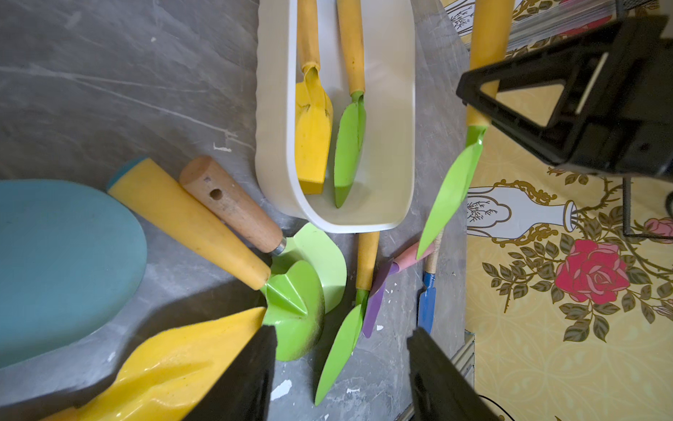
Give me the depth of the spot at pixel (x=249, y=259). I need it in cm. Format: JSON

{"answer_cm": 16.2}

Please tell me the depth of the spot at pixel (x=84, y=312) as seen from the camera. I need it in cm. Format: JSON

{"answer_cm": 12.4}

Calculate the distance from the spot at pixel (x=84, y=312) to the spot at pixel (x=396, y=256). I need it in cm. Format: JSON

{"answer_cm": 32.2}

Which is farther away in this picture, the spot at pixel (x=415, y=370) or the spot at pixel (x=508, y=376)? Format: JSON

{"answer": "spot at pixel (x=508, y=376)"}

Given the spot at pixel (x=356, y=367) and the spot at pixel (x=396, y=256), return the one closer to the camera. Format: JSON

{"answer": "spot at pixel (x=356, y=367)"}

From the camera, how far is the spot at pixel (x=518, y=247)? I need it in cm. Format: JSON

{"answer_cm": 60.4}

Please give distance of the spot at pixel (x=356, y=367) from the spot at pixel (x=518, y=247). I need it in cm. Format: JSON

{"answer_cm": 53.9}

